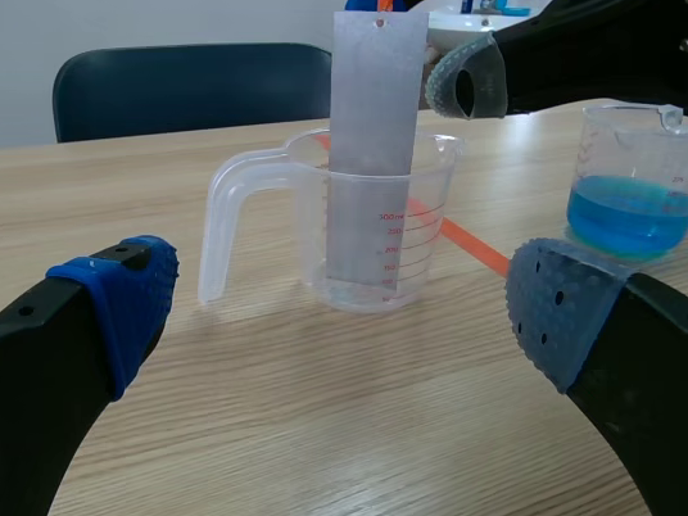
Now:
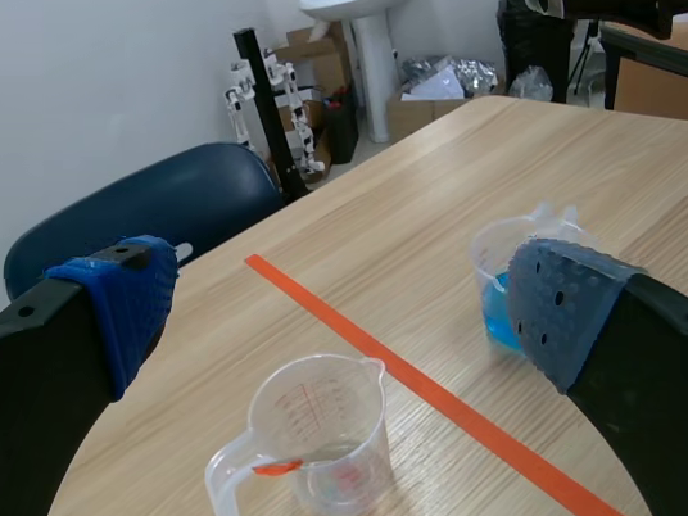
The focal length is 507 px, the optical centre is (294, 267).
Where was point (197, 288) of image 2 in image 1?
[246, 139]
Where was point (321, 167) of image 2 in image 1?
hidden
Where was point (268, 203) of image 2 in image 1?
hidden
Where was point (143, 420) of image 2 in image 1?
[146, 204]
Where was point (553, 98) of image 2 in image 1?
hidden
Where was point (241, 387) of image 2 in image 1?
[266, 205]
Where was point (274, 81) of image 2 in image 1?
hidden
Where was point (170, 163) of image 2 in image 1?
[257, 48]
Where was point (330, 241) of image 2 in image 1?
hidden
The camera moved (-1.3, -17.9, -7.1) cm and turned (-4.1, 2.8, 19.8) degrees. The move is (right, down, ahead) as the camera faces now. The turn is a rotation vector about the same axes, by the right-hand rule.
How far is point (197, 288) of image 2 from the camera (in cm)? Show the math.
Match in image 1: (246, 139)
Lens distortion: small
Corrected for the turn = (246, 139) rotated by (4.1, -2.8, -19.8) degrees = (172, 128)
Shift in y = 128 - 288 = -160 px
Pixels from centre = 128 - 267 = -139 px
Depth = (focal length * move down - pixels from centre * move ahead) / shift = (507 * (-17.9) - (-139) * (-7.1)) / (-160) = (-9075.3 - 986.9) / (-160) = -10062.2 / (-160) = 62.9 cm
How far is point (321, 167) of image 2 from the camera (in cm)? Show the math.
Match in image 1: hidden, so can't triangulate
Depth by eye: about 219.7 cm
